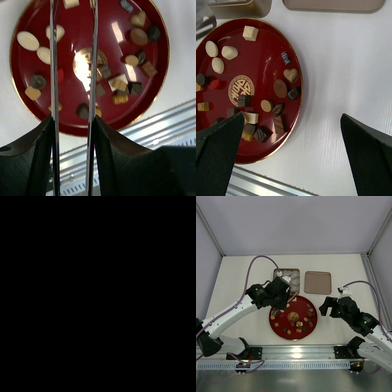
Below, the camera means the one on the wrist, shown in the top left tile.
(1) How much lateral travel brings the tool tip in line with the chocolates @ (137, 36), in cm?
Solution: right: 12
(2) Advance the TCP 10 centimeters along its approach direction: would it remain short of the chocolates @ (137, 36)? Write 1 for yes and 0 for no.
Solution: 1
